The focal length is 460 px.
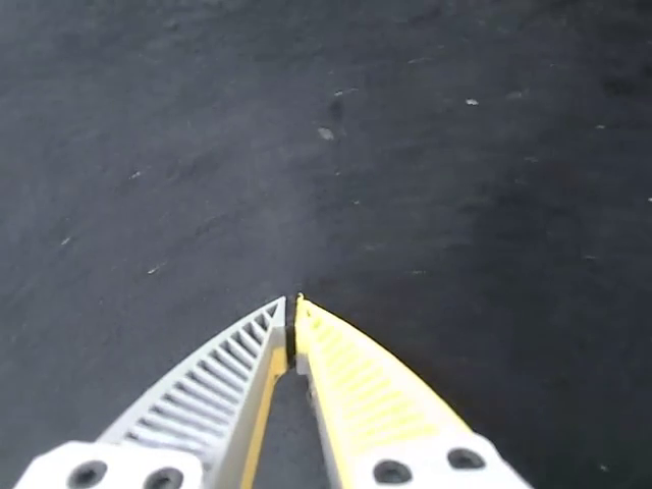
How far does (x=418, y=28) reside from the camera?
141 millimetres

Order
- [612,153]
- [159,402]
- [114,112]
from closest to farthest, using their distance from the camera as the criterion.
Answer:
[159,402]
[612,153]
[114,112]

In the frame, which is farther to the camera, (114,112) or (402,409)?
(114,112)

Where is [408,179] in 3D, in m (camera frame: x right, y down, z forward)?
(0.027, -0.017, 0.136)

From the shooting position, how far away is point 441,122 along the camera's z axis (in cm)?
13.6

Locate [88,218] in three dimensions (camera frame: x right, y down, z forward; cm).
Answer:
(-7.4, -0.7, 15.2)

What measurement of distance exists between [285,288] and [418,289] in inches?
1.53

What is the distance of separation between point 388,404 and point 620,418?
7.4cm

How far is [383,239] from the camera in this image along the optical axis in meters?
0.136

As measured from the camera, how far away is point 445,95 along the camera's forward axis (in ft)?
0.449

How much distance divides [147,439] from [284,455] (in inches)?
2.55

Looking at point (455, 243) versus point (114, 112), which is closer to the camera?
point (455, 243)

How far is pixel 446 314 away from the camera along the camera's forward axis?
131 mm

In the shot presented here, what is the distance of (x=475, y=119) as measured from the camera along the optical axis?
13.5 centimetres

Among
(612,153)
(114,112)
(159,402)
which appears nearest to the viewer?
(159,402)

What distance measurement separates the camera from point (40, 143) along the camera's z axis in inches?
6.21

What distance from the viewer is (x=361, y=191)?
138 mm

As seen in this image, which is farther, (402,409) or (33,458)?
(33,458)

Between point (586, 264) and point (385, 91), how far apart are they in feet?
0.245

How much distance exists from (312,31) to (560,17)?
73 millimetres

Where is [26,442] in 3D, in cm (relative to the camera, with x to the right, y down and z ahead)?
(-9.2, 6.5, 14.8)

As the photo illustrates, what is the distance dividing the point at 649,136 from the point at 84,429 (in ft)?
0.612

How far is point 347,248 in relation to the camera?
0.137m
